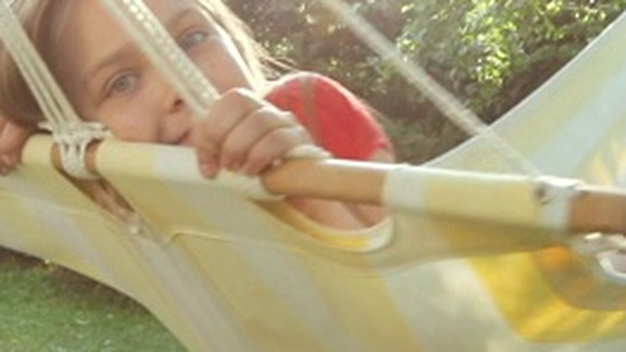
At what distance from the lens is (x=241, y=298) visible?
1.13m

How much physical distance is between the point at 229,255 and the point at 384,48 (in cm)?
31

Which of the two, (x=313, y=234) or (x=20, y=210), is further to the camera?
(x=20, y=210)

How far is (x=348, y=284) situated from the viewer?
0.98 meters

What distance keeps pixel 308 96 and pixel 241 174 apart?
58cm

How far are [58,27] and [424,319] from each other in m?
0.55

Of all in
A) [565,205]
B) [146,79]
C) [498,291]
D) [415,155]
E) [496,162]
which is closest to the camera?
[565,205]

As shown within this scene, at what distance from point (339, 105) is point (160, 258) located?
1.48 ft

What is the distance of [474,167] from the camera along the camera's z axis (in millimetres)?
1930

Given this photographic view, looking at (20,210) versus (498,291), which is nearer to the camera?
(498,291)

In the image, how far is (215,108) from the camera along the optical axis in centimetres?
91

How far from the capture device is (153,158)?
0.99 meters

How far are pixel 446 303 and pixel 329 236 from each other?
0.33 ft

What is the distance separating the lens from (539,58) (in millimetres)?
4458

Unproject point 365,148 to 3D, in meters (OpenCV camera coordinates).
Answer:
(0.06, -0.03, 1.56)

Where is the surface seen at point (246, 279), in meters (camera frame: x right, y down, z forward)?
(-0.06, 0.09, 1.09)

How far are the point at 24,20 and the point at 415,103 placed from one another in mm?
4130

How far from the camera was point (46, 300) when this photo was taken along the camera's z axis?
18.2 ft

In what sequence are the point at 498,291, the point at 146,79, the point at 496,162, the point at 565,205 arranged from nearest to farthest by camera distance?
the point at 565,205 → the point at 498,291 → the point at 146,79 → the point at 496,162

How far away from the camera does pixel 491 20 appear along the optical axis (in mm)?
3471

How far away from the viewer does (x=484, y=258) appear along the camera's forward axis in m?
0.90

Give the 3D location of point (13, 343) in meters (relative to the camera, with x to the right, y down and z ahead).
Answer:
(-1.13, 0.63, 4.79)

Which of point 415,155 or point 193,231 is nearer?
point 193,231
